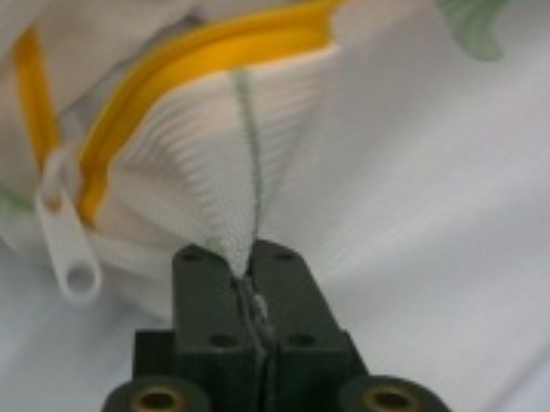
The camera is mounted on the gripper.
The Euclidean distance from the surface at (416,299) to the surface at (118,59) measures 7.1 centimeters.
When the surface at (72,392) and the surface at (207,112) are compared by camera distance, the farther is the surface at (72,392).
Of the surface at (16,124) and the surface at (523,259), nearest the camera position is the surface at (16,124).
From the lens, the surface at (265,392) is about 7.9 centimeters away.
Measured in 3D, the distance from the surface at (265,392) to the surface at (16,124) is 5.3 centimeters.
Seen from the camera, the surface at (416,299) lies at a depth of 12.8 centimeters.
